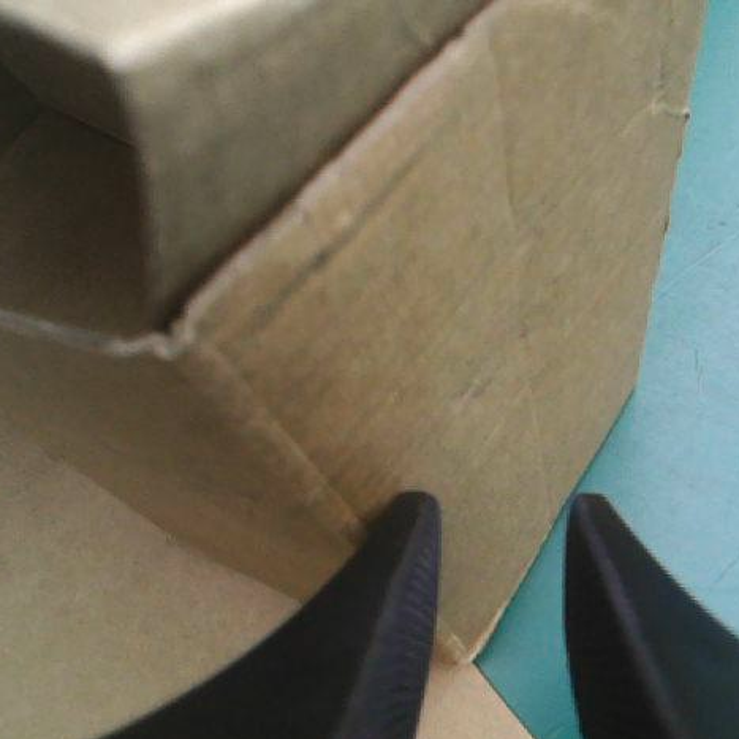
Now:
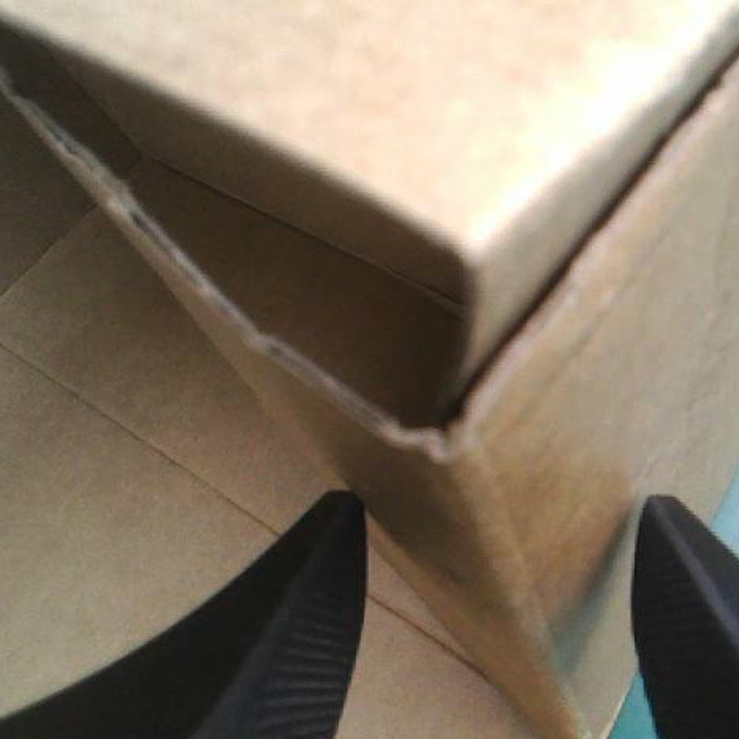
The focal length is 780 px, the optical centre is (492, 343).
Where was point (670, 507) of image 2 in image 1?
on the gripper
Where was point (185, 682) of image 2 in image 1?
on the gripper
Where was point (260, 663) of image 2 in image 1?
on the gripper
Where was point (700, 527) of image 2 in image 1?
on the gripper
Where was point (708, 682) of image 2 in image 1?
on the gripper
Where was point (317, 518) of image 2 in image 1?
on the gripper
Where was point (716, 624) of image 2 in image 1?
on the gripper
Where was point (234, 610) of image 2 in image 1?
on the gripper
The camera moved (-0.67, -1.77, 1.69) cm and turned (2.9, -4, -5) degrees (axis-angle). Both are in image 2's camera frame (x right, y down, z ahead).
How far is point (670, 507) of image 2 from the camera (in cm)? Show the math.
Match in image 1: it moves with the camera, so can't triangulate
Depth by eye ≈ 11.3 cm
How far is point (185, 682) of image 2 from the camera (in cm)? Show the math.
Match in image 1: it moves with the camera, so can't triangulate
Depth by eye ≈ 7.0 cm
